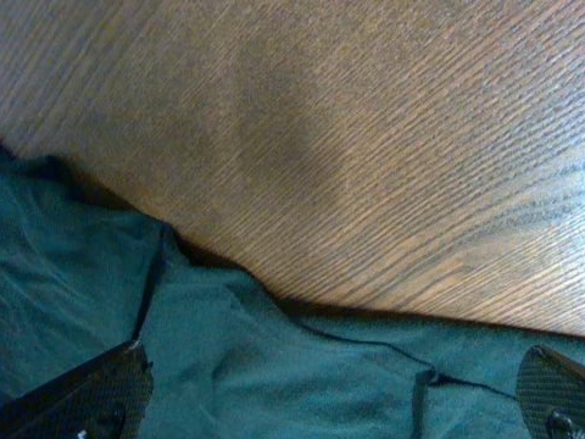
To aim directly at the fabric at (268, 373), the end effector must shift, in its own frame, down.
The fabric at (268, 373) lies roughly 14 centimeters from the fingertips.
